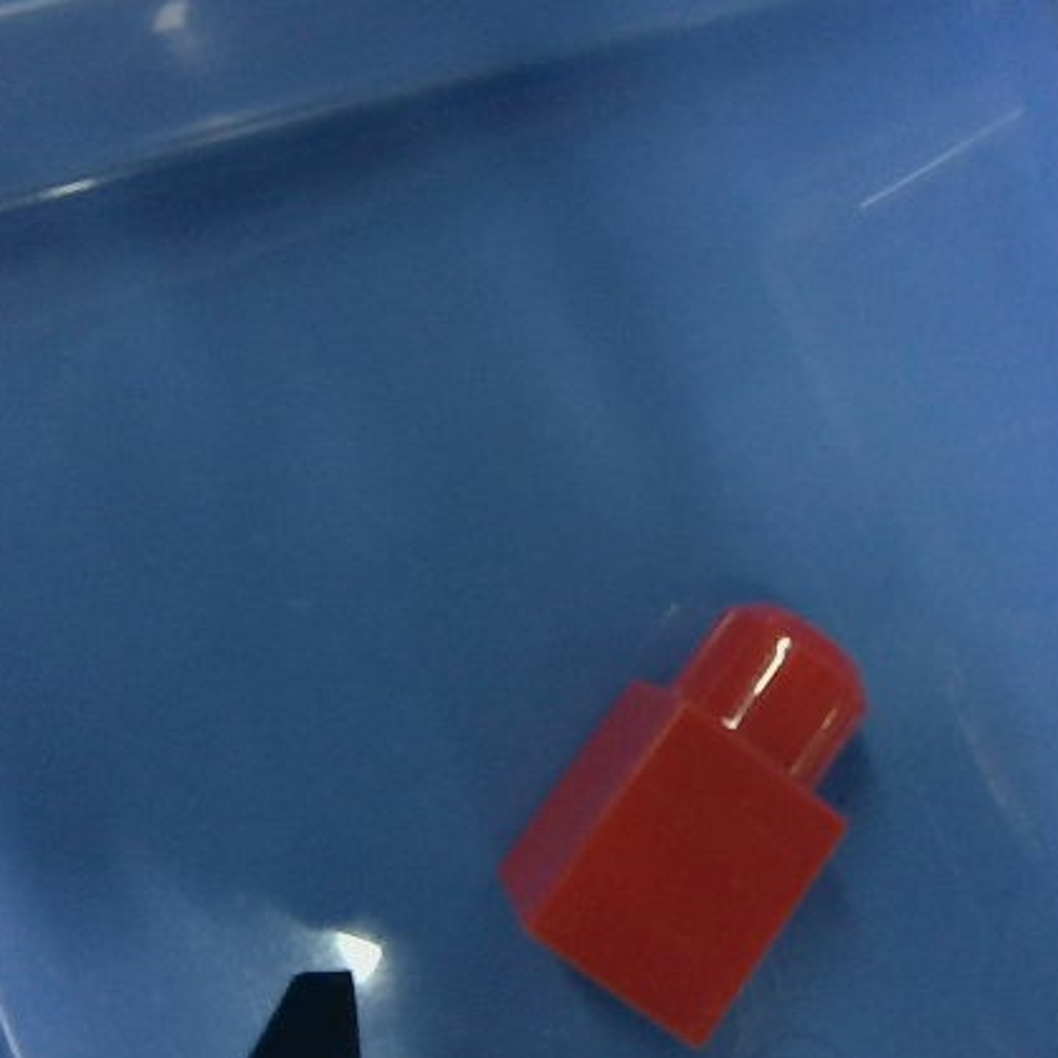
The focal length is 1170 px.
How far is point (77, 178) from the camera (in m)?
0.164
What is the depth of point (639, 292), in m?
0.189
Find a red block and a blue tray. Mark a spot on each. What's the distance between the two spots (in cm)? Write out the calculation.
Red block: pixel (687, 833), depth ~ 16.1 cm
Blue tray: pixel (332, 358), depth ~ 17.8 cm
Offset across the image ~ 8.7 cm
Depth offset = 17.8 - 16.1 = 1.7 cm
Distance = sqrt(offset across the image**2 + depth offset**2) = sqrt(8.7**2 + 1.7**2) = 8.9 cm
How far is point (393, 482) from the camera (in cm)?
18.0
